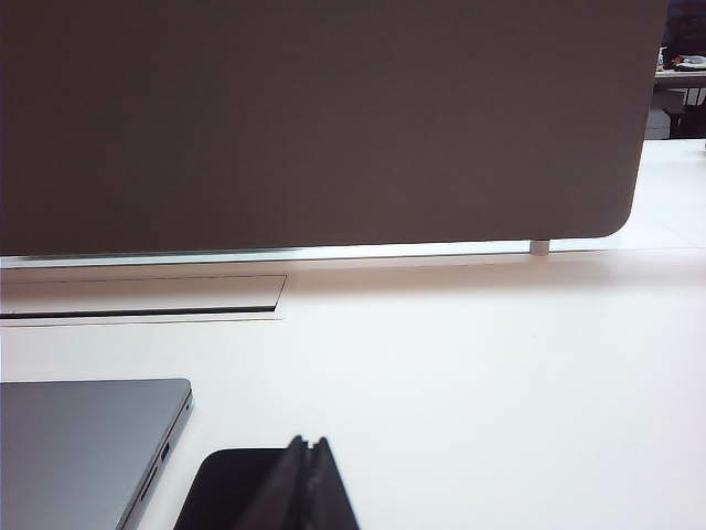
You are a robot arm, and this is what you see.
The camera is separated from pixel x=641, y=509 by 0.29 m.
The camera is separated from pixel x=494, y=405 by 0.38 m.
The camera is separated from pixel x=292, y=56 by 0.53 m.
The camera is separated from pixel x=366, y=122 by 0.56 m.
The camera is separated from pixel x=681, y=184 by 0.94 m.
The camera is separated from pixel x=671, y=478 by 0.31 m.
